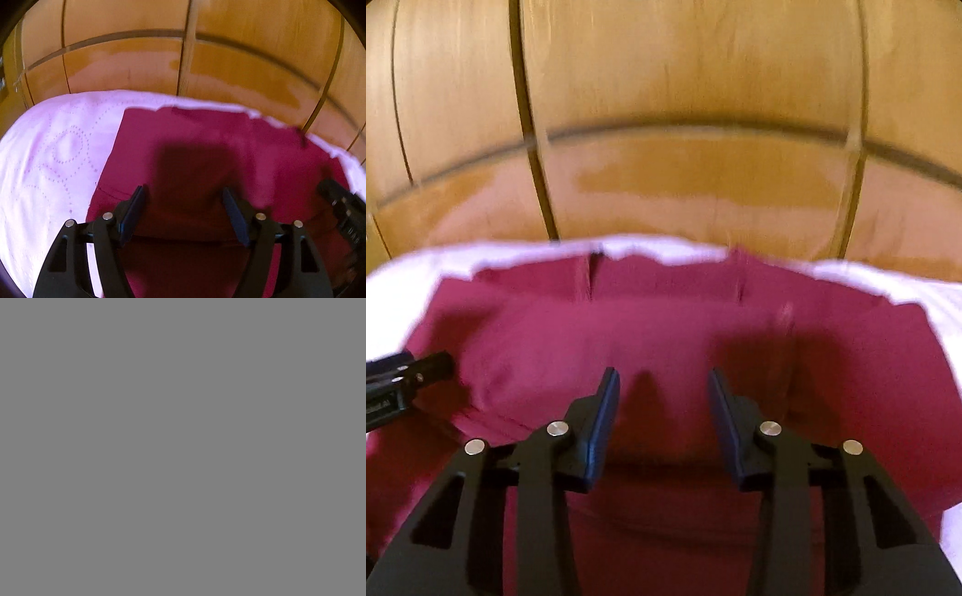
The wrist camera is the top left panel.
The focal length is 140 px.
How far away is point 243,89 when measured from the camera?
11.36 inches

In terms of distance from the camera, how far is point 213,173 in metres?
0.140

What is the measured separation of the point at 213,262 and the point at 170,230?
4.9 centimetres

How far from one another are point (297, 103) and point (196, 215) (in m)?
0.388

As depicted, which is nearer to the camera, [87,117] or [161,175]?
[161,175]

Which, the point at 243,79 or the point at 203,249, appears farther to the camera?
the point at 243,79

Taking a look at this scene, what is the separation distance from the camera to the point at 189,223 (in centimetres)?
11.0

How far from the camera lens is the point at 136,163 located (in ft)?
0.445

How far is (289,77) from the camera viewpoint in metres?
0.228

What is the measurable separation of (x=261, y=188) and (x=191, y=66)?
0.274 m

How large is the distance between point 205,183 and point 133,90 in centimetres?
30.8

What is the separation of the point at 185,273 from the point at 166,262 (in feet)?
0.062

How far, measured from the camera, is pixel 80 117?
0.602 ft

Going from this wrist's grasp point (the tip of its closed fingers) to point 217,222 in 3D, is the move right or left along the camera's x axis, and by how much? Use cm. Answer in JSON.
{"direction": "right", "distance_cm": 3.0}

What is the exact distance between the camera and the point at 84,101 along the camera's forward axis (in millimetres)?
209

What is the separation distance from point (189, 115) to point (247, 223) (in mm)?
149

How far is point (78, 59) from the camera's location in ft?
0.803

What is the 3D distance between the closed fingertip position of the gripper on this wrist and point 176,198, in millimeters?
12

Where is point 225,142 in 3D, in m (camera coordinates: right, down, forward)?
(0.053, -0.014, 0.165)

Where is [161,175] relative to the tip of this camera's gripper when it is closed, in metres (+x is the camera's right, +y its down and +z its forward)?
(-0.019, -0.015, 0.002)

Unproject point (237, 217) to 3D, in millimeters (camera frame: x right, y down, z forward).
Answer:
(36, 42, 81)

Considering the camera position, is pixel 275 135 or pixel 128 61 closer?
pixel 275 135

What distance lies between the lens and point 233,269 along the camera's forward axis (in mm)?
85

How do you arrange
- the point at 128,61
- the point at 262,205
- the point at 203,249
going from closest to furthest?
the point at 203,249
the point at 262,205
the point at 128,61

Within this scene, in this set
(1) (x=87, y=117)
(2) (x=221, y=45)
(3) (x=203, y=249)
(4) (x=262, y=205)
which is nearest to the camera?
(3) (x=203, y=249)

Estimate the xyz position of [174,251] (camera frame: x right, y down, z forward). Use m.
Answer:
(-0.007, 0.082, 0.097)

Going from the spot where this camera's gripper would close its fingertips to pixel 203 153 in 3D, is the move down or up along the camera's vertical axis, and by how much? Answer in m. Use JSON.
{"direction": "up", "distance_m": 0.035}
